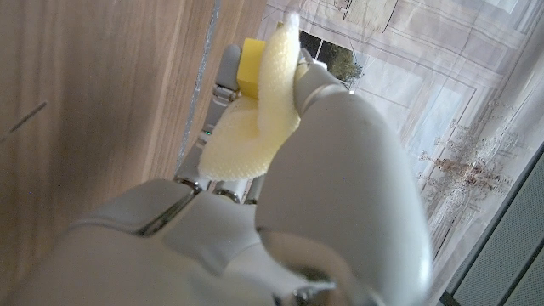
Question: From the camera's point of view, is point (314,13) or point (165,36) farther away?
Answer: Point (314,13).

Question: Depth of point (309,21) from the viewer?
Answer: 19.5 in.

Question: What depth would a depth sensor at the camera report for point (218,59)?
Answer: 13.2 in.

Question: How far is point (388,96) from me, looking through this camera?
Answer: 20.4 in.

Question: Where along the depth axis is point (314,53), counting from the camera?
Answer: 20.1 in.

